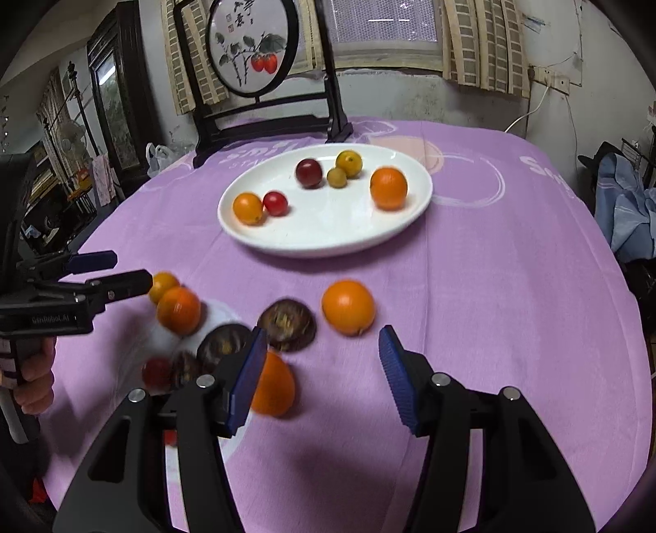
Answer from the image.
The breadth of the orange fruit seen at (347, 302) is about 1.4 inches.
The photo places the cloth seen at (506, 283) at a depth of 7.1 inches.
